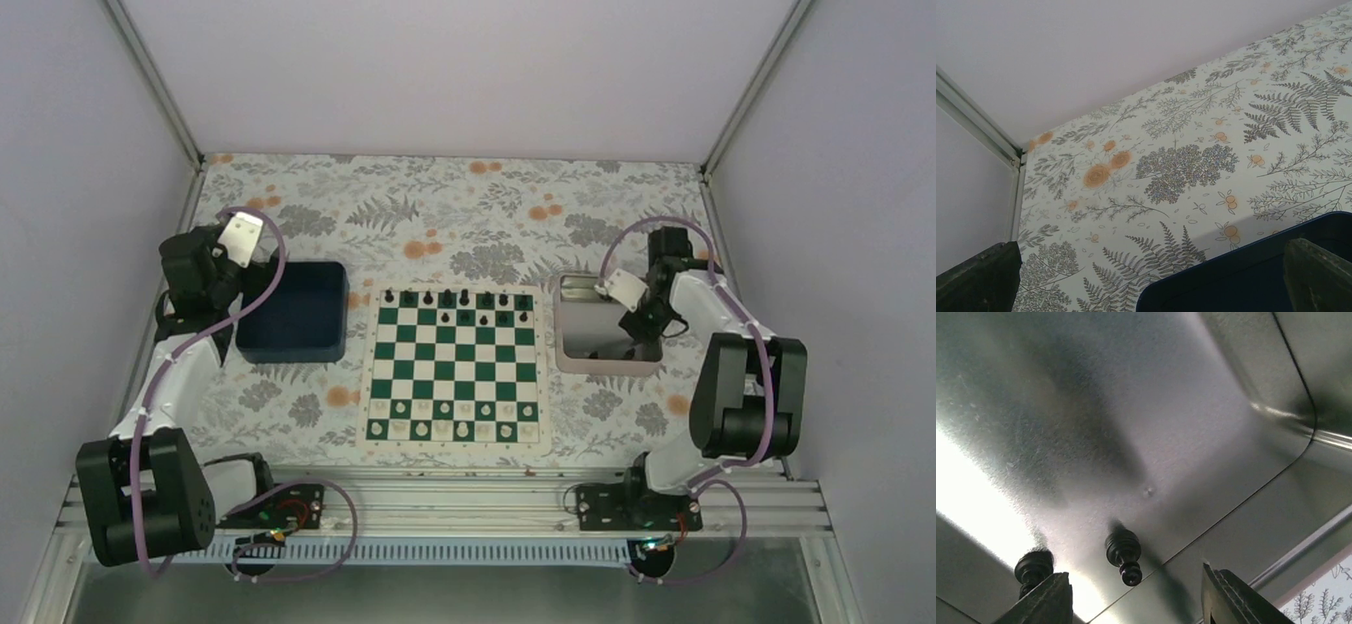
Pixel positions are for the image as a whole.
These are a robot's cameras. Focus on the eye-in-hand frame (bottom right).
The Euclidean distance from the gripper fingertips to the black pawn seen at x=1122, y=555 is 36 mm.
